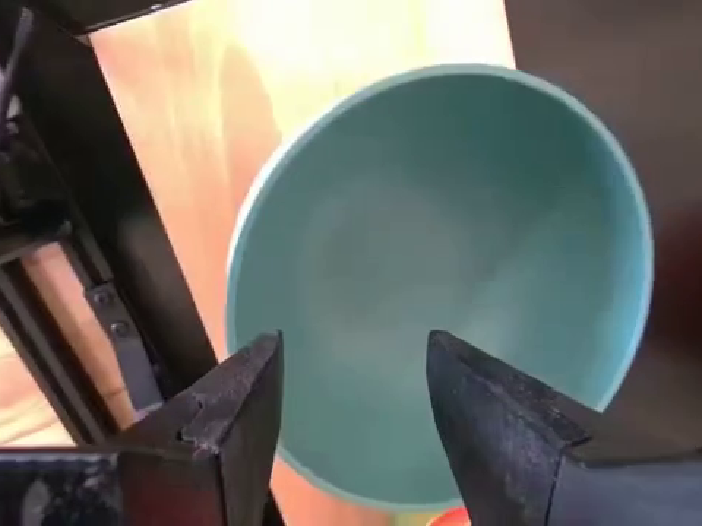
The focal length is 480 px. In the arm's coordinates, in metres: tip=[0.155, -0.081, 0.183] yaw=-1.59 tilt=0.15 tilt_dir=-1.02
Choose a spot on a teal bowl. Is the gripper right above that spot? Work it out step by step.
Teal bowl: pixel (443, 212)
Where the gripper would land: (303, 242)
Gap right in the picture ≈ 0.069 m
Gap up in the picture ≈ 0.011 m
Picture right, in the arm's axes = (cos(yaw), sin(yaw)) = (cos(-1.59), sin(-1.59)) = (-0.019, -1.000)
Picture up, in the arm's axes = (-sin(yaw), cos(yaw)) = (1.000, -0.019)
Move = gap right · picture right + gap up · picture up = 0.069 · (-0.019, -1.000) + 0.011 · (1.000, -0.019) = (0.010, -0.069) m
Target = tip + move = (0.155, -0.081) + (0.010, -0.069) = (0.165, -0.150) m
Length of the move = √(0.010² + (-0.069)²) = 0.070 m
Lined up (within 0.02 m)? 0.070 ≥ 0.02, so no
